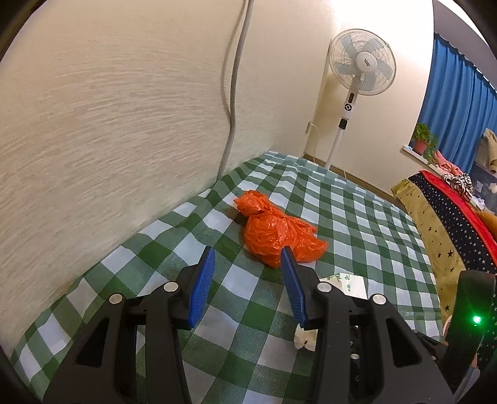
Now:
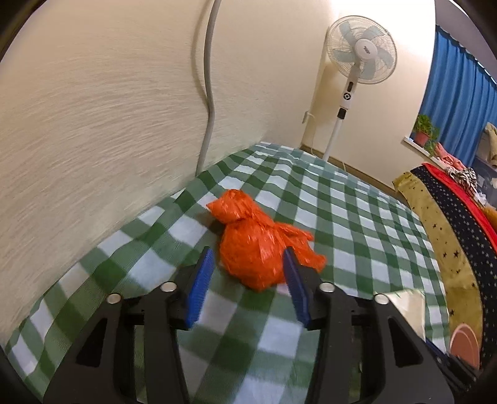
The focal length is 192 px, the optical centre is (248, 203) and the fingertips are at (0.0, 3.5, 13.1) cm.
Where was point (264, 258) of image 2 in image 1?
[281, 240]
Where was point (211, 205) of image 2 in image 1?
[237, 200]
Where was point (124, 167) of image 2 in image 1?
[165, 168]
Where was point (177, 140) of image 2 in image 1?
[206, 148]
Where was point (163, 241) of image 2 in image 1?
[199, 228]
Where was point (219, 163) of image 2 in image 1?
[236, 169]
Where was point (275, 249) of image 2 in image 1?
[289, 233]
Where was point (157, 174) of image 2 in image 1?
[189, 175]
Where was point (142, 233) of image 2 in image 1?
[180, 222]
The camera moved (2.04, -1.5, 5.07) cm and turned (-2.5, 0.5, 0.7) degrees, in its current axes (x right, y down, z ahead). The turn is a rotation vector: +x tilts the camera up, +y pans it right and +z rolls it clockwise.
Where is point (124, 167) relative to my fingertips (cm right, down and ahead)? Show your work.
Same point in image 1: (165, 168)
Lens distortion: too large to triangulate
Depth: about 15.1 cm
Right of the camera: about -11.7 cm
Down from the camera: about -3.3 cm
From the fingertips = (right, down, depth) - fingertips = (-11.7, -3.3, 15.1) - (0.0, 3.5, 13.1) = (-11.7, -6.8, 2.0) cm
Between the fingers? no
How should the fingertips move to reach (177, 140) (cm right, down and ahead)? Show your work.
Same point in image 1: (206, 148)
Lens distortion: too large to triangulate
Depth: about 20.6 cm
Right of the camera: about -8.3 cm
Down from the camera: about -7.4 cm
From the fingertips = (right, down, depth) - fingertips = (-8.3, -7.4, 20.6) - (0.0, 3.5, 13.1) = (-8.3, -10.9, 7.5) cm
Between the fingers? no
